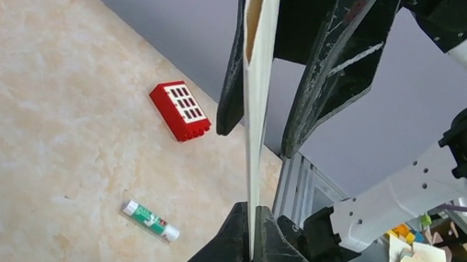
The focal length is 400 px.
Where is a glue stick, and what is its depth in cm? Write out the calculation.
Pixel: (134, 210)
Opposite edges: (125, 204), (177, 238)
Apparent size = √((177 − 125)² + (238 − 204)²) = 62 px
True size ≈ 8.5 cm
Distance = focal length × true size ÷ apparent size = 400 × 8.5 ÷ 62 = 54.8 cm
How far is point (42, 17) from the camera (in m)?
0.601
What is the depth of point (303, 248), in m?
0.635
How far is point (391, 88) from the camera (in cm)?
78.2
